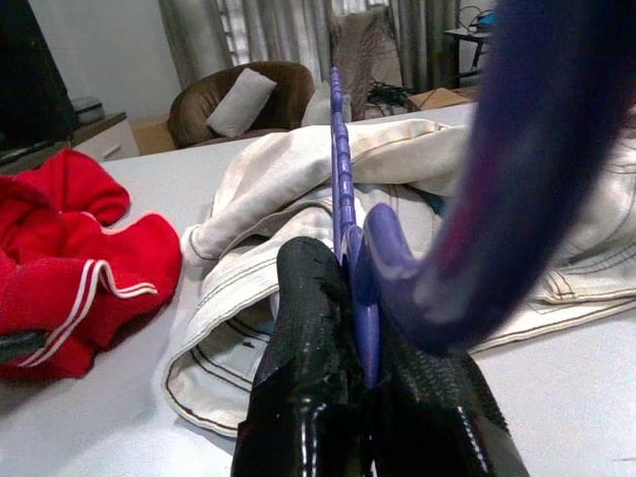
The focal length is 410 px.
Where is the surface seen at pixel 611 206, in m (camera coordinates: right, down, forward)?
(0.166, -0.018, 0.232)

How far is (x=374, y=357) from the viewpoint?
0.231 ft

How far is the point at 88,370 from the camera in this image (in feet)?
0.909

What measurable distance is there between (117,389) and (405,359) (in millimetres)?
247

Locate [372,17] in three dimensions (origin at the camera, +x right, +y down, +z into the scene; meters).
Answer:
(0.160, -0.646, 1.196)

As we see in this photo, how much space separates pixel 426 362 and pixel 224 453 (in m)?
0.177

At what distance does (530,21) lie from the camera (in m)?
0.065

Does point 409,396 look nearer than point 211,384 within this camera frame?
Yes

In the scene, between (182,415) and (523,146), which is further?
(182,415)

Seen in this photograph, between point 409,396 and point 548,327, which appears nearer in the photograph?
point 409,396

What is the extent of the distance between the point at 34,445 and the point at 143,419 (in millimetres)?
61

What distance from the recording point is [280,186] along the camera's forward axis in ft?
0.991

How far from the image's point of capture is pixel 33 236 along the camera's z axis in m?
0.376

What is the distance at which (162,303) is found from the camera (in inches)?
12.96

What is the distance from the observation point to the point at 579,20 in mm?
61

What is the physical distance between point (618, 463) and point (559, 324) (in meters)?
0.072

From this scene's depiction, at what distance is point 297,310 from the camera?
0.069 meters

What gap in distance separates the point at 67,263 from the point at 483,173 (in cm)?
23.9

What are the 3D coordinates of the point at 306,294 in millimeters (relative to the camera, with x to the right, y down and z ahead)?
(-2, 10, 73)

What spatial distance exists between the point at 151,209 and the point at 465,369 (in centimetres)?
51.7

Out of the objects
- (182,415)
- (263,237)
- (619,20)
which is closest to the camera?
(619,20)

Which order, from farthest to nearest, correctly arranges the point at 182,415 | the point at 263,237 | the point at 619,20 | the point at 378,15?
the point at 378,15, the point at 263,237, the point at 182,415, the point at 619,20

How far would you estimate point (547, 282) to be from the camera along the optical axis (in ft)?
0.796
